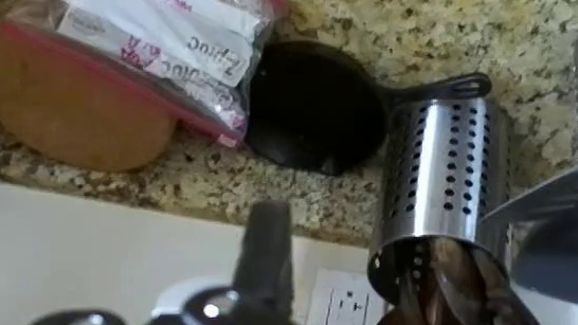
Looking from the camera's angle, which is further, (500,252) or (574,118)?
(574,118)

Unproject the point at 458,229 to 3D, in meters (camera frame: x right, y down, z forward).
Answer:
(0.136, 0.053, 0.611)

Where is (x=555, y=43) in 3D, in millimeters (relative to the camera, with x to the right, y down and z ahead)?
(230, -102, 652)

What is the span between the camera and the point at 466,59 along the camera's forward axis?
687 millimetres

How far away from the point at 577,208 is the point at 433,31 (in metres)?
0.242

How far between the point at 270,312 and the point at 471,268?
1.627ft

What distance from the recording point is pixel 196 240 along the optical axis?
2.530 feet

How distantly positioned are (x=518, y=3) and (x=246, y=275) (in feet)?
1.832

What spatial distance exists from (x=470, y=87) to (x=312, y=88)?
144mm

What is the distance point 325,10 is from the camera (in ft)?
2.219

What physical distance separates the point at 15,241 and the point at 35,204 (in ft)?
0.150

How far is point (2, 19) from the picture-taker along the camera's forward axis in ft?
2.049

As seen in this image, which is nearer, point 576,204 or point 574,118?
point 576,204

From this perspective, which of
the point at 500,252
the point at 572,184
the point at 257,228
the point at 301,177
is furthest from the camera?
the point at 301,177

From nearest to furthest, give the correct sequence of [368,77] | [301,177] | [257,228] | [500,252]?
[257,228] < [500,252] < [368,77] < [301,177]

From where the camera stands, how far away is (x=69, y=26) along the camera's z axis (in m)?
0.611

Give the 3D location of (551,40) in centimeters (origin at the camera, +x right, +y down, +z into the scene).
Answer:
(22.6, -10.5, 65.1)

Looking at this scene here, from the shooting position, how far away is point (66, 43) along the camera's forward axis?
2.026ft

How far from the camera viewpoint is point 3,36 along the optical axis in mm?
671

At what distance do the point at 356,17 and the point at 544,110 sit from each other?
20.1cm

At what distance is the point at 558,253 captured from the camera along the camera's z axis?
462 millimetres

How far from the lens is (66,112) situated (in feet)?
2.359

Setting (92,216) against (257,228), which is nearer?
(257,228)
